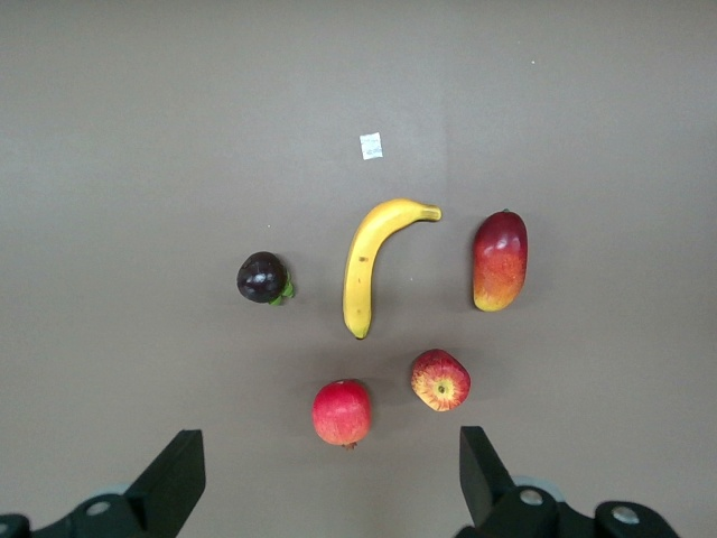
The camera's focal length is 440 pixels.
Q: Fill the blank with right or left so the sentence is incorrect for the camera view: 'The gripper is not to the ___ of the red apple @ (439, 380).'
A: Left
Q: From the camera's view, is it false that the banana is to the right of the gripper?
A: No
